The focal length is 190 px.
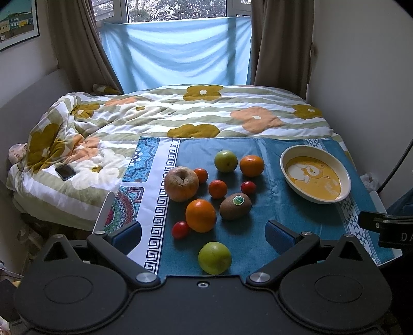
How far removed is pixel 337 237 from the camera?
0.319 metres

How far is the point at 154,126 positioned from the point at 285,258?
102.1 cm

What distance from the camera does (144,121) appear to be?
1033 mm

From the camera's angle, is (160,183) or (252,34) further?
(252,34)

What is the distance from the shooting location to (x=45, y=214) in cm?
69.5

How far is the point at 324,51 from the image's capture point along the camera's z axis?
3.215 feet

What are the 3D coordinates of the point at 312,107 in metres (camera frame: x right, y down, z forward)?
(0.752, -0.495, 1.112)

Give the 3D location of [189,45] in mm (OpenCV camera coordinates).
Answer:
(-117, -1139, 1355)

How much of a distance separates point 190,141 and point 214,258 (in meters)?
0.371

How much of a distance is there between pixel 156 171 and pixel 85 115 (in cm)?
96.3

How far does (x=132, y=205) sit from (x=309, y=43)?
1.668 meters

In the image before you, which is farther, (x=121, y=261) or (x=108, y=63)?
(x=108, y=63)

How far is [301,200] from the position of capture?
1.282ft

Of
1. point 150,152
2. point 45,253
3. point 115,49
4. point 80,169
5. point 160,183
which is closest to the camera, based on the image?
point 45,253

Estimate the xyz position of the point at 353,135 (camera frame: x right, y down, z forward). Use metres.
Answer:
(0.937, -0.271, 0.906)

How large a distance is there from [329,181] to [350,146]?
837 millimetres

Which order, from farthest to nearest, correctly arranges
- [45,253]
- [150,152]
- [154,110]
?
[154,110] > [150,152] > [45,253]

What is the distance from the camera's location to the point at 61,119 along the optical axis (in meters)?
0.827

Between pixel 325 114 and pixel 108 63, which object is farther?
pixel 108 63

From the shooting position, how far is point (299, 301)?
0.045 metres

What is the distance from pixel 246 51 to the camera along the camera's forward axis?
1.399m

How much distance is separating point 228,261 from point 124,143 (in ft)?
2.710

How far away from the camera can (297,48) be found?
1.179 metres
